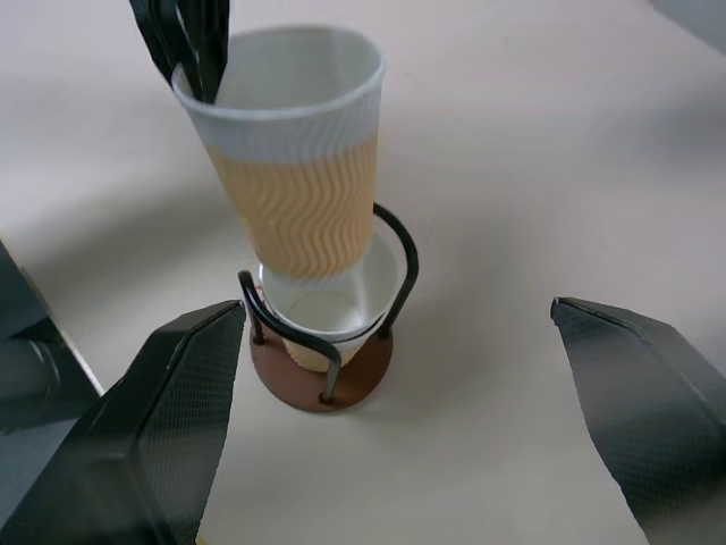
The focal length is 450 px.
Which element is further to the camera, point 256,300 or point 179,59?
point 256,300

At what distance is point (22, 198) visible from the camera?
360mm

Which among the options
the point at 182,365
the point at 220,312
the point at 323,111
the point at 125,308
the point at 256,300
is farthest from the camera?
the point at 125,308

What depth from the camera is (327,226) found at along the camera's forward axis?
0.586 ft

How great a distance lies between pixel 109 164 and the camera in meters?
0.384

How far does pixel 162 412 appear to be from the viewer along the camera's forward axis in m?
0.062

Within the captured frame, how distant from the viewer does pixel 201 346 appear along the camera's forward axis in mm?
77

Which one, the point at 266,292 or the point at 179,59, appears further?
the point at 266,292

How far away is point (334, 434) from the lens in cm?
30.0

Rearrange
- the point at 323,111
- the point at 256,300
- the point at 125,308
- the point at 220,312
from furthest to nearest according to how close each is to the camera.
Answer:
1. the point at 125,308
2. the point at 256,300
3. the point at 323,111
4. the point at 220,312

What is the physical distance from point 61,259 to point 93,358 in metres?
0.087

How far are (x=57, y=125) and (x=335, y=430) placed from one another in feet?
1.192

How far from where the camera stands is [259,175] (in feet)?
0.506

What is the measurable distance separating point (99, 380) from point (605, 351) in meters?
0.317

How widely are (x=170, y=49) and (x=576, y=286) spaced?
34.9 centimetres

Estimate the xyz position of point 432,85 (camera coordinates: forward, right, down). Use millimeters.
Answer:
(477, 82, -200)

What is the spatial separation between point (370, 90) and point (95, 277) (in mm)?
283

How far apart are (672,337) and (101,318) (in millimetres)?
343

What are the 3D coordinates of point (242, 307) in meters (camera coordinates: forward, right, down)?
(0.103, -0.026, 0.008)

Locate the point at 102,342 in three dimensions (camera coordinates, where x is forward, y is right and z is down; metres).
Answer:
(0.313, -0.179, 0.049)

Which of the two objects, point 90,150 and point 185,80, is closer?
point 185,80

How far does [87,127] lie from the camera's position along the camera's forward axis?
40.1 centimetres

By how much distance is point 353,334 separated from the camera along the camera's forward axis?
0.753 ft
